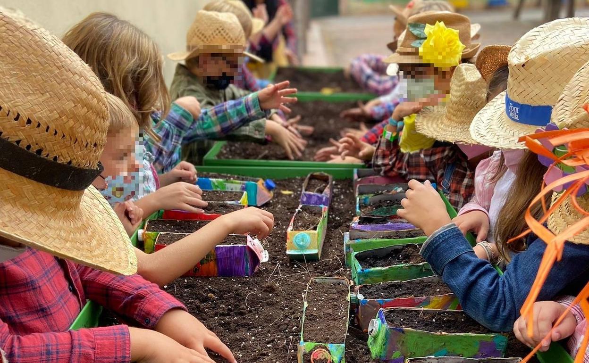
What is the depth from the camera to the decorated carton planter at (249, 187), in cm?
270.3
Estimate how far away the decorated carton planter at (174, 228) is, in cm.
221.5
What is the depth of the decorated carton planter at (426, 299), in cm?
172.5
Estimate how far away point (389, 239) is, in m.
2.10
